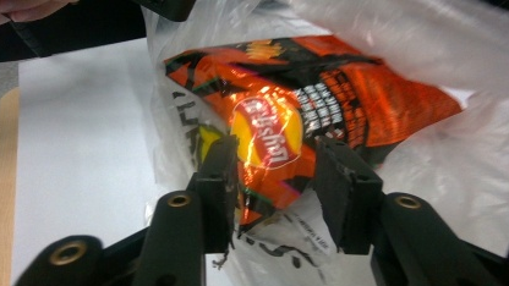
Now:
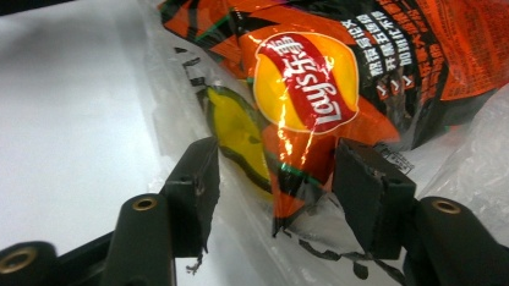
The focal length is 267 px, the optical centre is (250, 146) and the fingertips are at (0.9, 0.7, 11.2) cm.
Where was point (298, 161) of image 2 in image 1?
[257, 187]
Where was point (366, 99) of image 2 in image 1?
[307, 146]
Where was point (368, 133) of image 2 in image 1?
[308, 169]
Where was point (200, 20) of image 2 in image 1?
[196, 76]
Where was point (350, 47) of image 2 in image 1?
[297, 109]
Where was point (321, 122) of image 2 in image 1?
[273, 161]
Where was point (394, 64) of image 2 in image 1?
[328, 121]
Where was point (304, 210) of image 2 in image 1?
[261, 221]
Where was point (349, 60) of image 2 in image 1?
[295, 119]
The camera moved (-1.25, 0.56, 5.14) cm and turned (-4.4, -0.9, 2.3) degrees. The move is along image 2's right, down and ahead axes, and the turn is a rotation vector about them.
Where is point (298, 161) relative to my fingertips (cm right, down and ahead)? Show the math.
In image 1: (257, 187)
Lens distortion: small
Corrected for the turn = (257, 187) rotated by (4.4, 0.9, -2.3) degrees = (262, 166)
Disparity in x = 262 - 298 = -36 px
Pixels from centre = 262 - 250 = 12 px
Depth = (focal length · move right - pixels from centre · move ahead) / disparity = (267 · (-1.25) - 12 · 5.14) / (-36) = (-333.75 - 61.68) / (-36) = -395.43 / (-36) = 11.0 cm
Right of the camera = (x - centre x) · depth / focal length = (298 - 250) · 11.0 / 267 = 2.0 cm
Down from the camera = (y - centre y) · depth / focal length = (161 - 146) · 11.0 / 267 = 0.6 cm
From the fingertips = (right, down, depth) - fingertips = (2.0, 0.6, 11.0) - (0.9, 0.7, 11.2) = (1.1, -0.1, -0.2) cm
Would the fingertips close on that exact spot? yes
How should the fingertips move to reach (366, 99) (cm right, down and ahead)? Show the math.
In image 1: (307, 146)
Lens distortion: small
Corrected for the turn = (307, 146) rotated by (4.4, 0.9, -2.3) degrees = (311, 123)
Disparity in x = 311 - 366 = -55 px
Pixels from centre = 311 - 250 = 61 px
Depth = (focal length · move right - pixels from centre · move ahead) / disparity = (267 · (-1.25) - 61 · 5.14) / (-55) = (-333.75 - 313.54) / (-55) = -647.29 / (-55) = 11.8 cm
Right of the camera = (x - centre x) · depth / focal length = (366 - 250) · 11.8 / 267 = 5.1 cm
Down from the camera = (y - centre y) · depth / focal length = (99 - 146) · 11.8 / 267 = -2.1 cm
From the fingertips = (right, down, depth) - fingertips = (5.1, -2.1, 11.8) - (0.9, 0.7, 11.2) = (4.2, -2.8, 0.6) cm
Would the fingertips close on that exact spot? no
